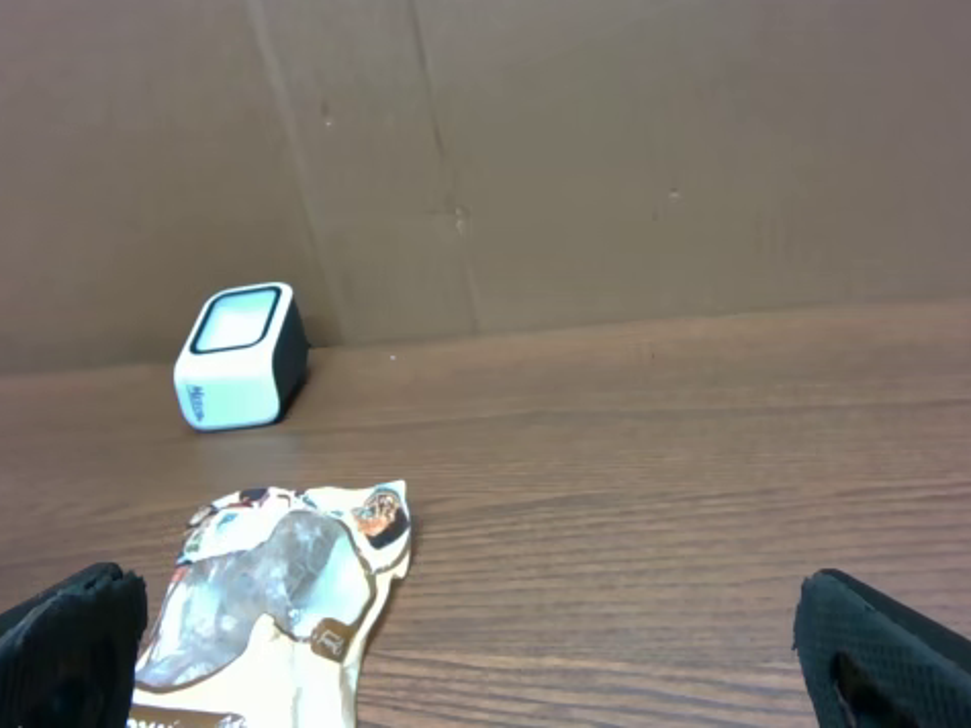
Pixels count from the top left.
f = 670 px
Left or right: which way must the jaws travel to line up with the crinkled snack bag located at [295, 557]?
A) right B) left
B) left
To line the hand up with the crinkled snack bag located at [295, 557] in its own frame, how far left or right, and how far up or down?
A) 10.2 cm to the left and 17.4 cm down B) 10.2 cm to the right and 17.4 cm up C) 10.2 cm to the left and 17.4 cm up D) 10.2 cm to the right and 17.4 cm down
A) 10.2 cm to the left and 17.4 cm down
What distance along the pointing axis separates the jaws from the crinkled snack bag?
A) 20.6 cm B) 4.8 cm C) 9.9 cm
A) 20.6 cm
